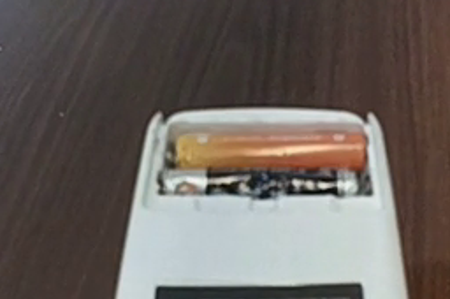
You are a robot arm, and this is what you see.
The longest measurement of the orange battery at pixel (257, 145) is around 4cm.
